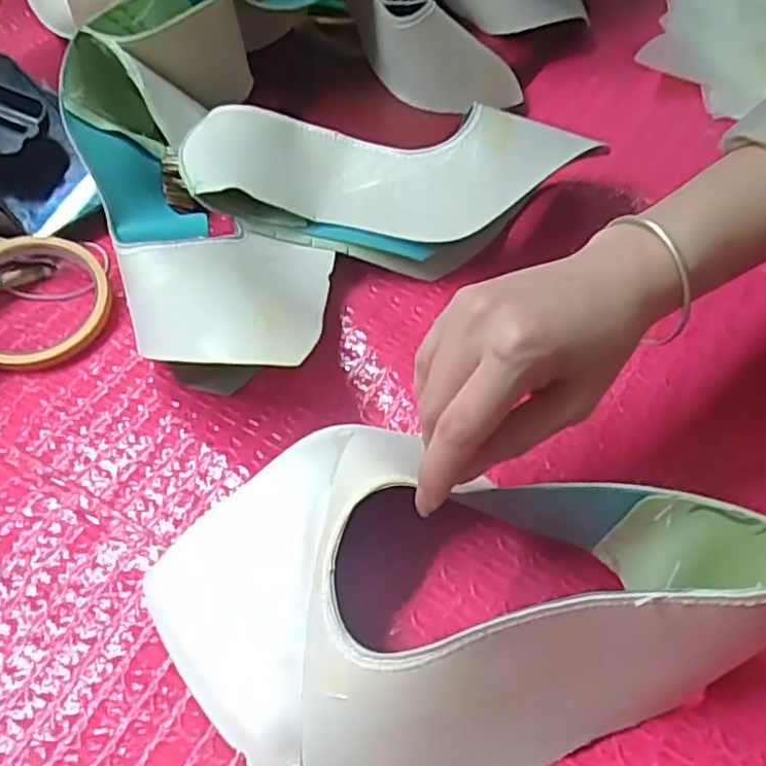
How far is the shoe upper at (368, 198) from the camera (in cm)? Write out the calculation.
Edge pixels: (181, 144), (604, 144)
Physical size ≈ 26.2 cm
Apparent size = 604 − 181 = 423 px
Focal length ≈ 690 px
Depth = focal length × physical size ÷ apparent size = 690 × 26.2 ÷ 423 = 42.7 cm
